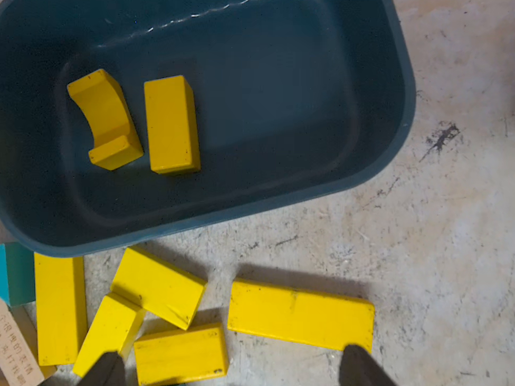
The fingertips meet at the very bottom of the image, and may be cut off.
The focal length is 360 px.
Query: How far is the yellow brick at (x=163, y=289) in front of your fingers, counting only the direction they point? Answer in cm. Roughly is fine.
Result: 12cm.
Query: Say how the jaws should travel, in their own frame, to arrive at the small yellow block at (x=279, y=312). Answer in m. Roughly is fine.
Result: 0.03m right, 0.09m down, 0.11m forward.
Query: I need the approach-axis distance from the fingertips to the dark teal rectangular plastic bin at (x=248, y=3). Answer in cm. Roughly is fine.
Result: 23cm.
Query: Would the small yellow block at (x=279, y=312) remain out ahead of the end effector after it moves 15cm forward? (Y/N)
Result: N.
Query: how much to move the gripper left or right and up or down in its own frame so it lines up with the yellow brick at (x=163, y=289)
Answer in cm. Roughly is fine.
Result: 4cm left, 8cm down.
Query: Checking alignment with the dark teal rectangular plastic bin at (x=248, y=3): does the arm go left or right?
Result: Right.
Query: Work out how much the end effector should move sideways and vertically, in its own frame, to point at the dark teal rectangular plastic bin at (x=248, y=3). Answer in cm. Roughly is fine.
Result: 1cm right, 8cm up.
